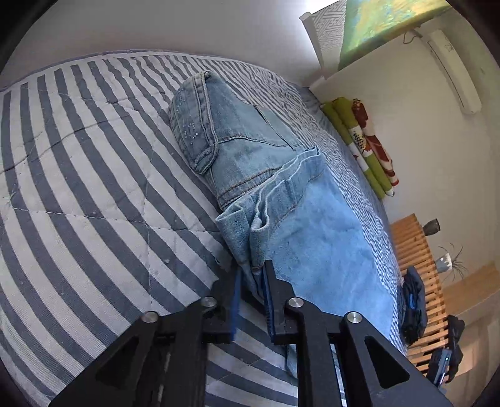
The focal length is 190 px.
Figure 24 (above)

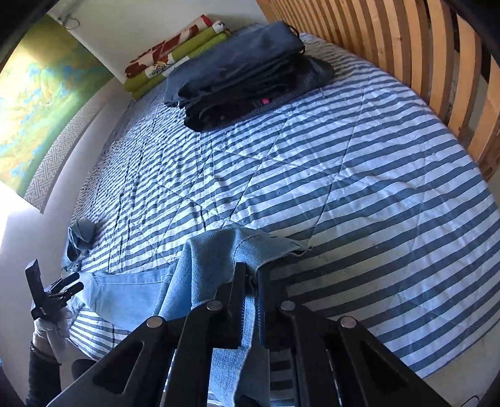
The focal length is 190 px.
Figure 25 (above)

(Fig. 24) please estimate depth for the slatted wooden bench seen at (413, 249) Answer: Roughly 106.2 centimetres.
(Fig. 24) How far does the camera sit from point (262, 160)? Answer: Roughly 19.4 centimetres.
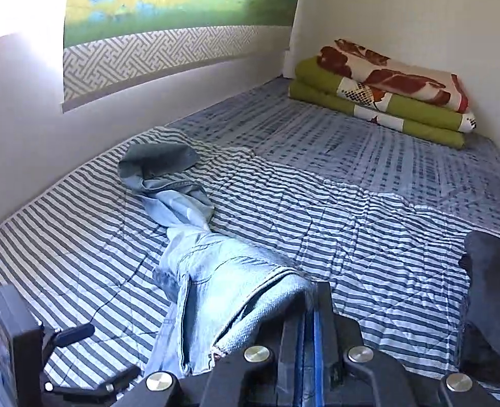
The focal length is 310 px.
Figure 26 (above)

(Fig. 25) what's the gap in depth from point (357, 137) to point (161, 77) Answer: Roughly 85.2 centimetres.
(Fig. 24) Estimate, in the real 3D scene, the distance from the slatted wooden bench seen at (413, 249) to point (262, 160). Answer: Roughly 154.1 centimetres.
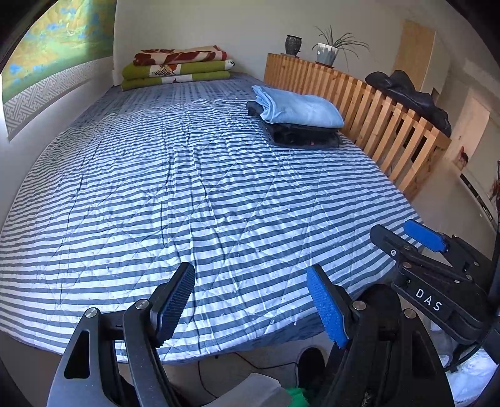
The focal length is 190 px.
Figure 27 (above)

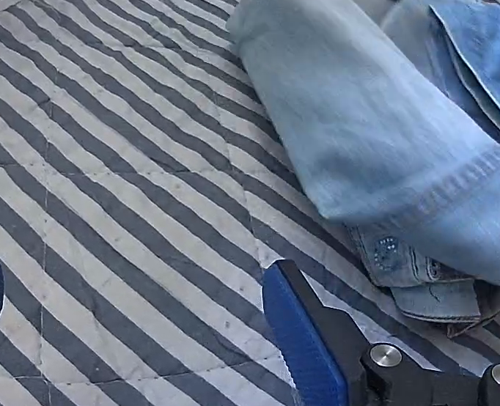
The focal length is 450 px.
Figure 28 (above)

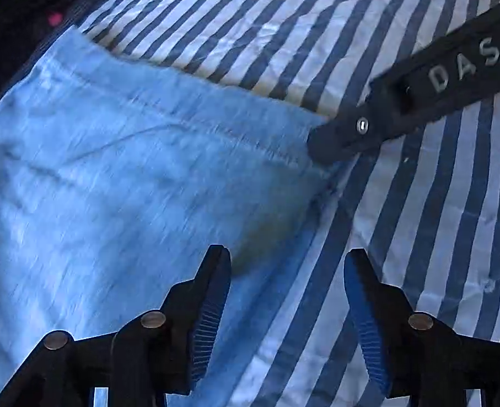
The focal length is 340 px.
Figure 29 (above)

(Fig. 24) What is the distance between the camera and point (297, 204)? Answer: Roughly 21.0 centimetres.
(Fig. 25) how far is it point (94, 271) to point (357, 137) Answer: Roughly 64.6 centimetres.
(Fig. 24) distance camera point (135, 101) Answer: Roughly 15.6 centimetres.
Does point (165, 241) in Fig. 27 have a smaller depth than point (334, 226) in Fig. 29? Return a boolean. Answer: False
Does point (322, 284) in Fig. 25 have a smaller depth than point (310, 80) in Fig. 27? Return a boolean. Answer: True
